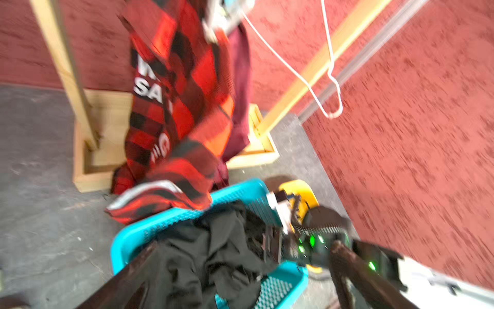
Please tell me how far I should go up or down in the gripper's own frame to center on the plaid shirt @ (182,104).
Shift 0.044m up.
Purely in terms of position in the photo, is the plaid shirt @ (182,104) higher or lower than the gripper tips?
The plaid shirt @ (182,104) is higher in the photo.
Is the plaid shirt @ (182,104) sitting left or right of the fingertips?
Left, as far as I can tell.
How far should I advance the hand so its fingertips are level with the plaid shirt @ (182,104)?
Roughly 0.143m.
